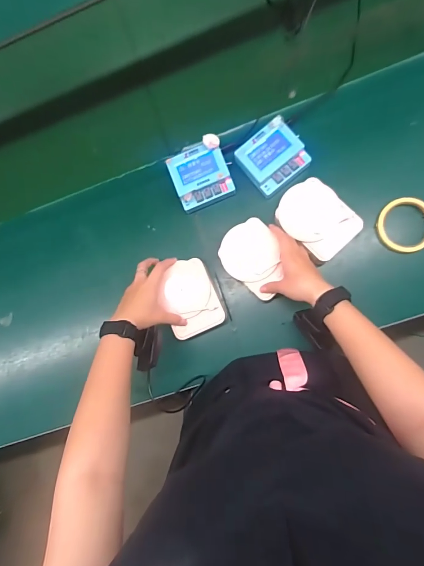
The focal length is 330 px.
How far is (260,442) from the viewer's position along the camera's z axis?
289 mm

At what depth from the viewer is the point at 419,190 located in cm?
62.7

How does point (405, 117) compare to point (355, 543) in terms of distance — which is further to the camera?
point (405, 117)

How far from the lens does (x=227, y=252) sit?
580mm

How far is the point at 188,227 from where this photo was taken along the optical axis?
0.644m

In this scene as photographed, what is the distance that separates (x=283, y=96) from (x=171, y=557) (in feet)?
2.333

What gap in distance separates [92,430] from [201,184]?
1.404 ft

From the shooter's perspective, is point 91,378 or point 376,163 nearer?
point 91,378

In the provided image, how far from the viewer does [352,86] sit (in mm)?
600

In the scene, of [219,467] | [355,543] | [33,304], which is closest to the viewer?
[355,543]

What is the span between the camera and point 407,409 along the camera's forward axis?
1.199 feet

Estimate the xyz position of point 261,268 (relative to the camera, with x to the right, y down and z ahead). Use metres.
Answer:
(0.084, -0.024, 0.561)

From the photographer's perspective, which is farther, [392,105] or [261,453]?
[392,105]

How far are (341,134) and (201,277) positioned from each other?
393 mm

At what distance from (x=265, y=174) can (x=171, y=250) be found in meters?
0.227

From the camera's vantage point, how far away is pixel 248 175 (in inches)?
23.40

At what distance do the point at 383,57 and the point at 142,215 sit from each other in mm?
555

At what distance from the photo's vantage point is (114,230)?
670 millimetres

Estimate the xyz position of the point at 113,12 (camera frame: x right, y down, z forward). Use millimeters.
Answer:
(-224, -613, 750)

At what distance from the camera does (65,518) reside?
1.087 feet

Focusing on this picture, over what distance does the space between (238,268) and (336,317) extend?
0.184 metres

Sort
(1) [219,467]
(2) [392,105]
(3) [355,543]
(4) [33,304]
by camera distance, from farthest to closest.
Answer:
(4) [33,304], (2) [392,105], (1) [219,467], (3) [355,543]

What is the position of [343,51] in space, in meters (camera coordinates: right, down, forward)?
(0.251, -0.442, 0.631)
